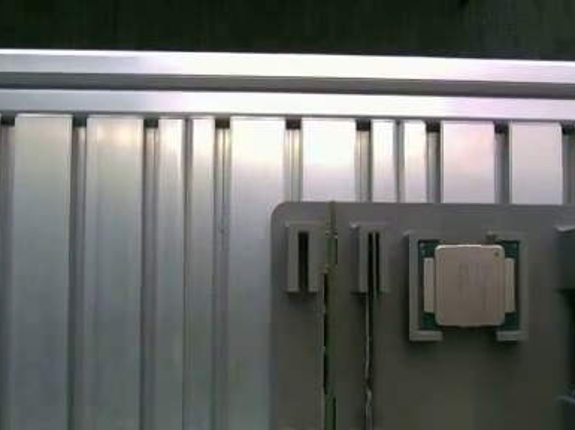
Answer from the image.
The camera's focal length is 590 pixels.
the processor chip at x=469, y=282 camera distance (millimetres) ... 306
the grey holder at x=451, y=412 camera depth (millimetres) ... 310
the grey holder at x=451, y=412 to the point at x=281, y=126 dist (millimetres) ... 185
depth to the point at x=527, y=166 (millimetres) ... 337
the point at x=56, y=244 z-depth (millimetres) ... 326
